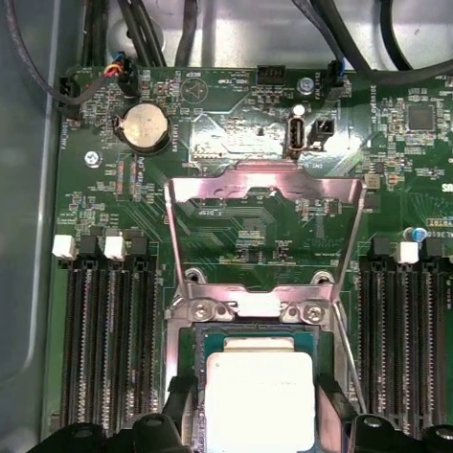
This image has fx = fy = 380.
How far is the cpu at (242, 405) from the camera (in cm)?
14.9
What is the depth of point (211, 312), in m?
0.16
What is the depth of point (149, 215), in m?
0.17
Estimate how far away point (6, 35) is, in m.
0.14
